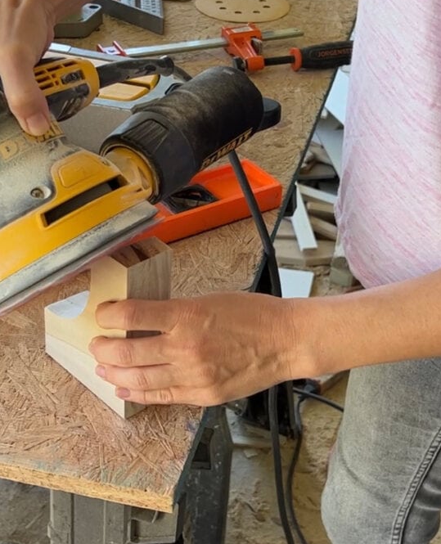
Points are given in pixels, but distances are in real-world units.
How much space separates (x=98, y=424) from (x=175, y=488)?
9cm

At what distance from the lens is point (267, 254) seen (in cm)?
92

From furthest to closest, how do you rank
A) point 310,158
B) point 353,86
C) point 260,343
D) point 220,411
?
1. point 310,158
2. point 220,411
3. point 353,86
4. point 260,343

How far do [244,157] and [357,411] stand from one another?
0.33 meters

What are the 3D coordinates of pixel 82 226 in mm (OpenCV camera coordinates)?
(-105, -35, 657)

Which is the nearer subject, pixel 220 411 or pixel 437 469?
pixel 437 469

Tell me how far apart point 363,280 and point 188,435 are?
267 millimetres

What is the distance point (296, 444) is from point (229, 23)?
2.74ft

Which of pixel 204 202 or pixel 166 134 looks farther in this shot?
pixel 204 202

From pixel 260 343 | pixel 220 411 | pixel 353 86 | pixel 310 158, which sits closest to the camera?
pixel 260 343

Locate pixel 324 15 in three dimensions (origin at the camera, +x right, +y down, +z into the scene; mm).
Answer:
(170, -417, 1400)

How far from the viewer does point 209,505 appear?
1436 mm

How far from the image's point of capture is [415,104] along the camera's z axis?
738 millimetres

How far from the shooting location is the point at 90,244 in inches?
25.8

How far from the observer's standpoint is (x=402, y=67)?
0.74 meters

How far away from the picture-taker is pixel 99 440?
725 millimetres

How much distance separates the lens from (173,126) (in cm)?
75

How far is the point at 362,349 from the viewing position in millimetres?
667

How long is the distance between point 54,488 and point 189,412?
126mm

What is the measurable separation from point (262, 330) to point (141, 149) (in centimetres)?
19

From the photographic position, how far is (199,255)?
3.00 ft

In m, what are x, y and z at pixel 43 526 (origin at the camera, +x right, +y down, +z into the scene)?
(-0.32, 0.46, 1.59)

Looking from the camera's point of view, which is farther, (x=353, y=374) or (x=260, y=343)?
(x=353, y=374)
